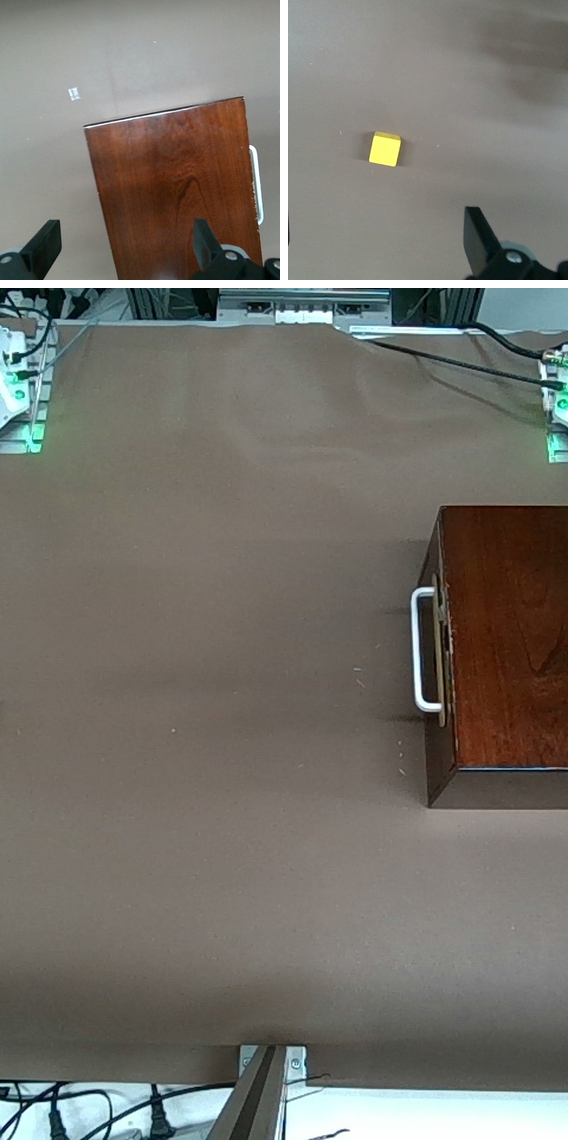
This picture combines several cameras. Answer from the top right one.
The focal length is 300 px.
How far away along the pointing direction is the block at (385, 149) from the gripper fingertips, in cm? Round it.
~37 centimeters
